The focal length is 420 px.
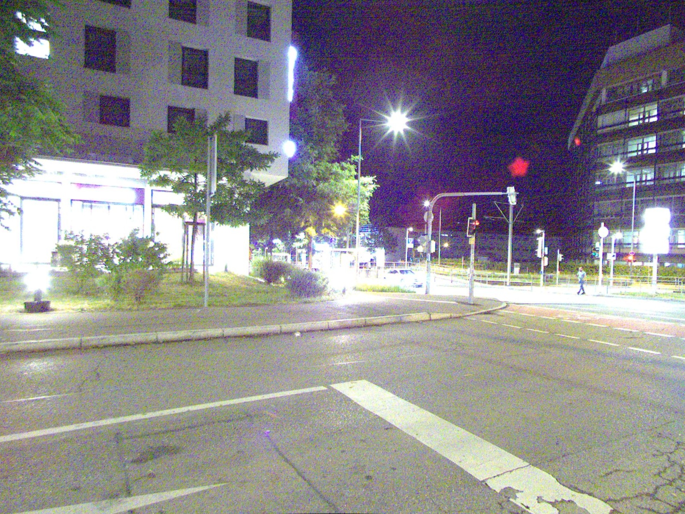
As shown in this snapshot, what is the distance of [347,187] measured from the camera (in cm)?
2956

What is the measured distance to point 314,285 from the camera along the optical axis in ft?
41.0

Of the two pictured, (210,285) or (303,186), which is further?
(303,186)

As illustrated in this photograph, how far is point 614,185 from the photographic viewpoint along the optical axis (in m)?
57.4

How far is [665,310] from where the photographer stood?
13.7 metres

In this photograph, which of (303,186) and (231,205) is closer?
(231,205)

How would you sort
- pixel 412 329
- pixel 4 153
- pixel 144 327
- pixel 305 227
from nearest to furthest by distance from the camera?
pixel 144 327
pixel 412 329
pixel 4 153
pixel 305 227

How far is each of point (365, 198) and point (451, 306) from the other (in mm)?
22478

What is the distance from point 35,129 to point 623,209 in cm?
6400

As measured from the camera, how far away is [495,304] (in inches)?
549

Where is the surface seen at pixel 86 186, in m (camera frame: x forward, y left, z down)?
(18.27, 11.19, -2.98)

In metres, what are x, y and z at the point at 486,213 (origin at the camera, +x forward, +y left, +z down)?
(37.63, -12.71, -3.71)

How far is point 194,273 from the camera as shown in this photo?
15.7m

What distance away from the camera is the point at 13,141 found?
9813mm

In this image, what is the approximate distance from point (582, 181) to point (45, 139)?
230 ft

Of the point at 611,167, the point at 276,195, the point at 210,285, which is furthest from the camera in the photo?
the point at 611,167

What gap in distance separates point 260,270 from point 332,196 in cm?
1374

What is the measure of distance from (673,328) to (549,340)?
4144 mm

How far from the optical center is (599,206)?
193 ft

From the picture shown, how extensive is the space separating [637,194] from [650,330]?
55.8 m

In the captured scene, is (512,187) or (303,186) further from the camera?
(303,186)

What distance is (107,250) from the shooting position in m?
11.5

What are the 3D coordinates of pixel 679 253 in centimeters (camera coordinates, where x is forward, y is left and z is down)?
(5112, -4026, -41)
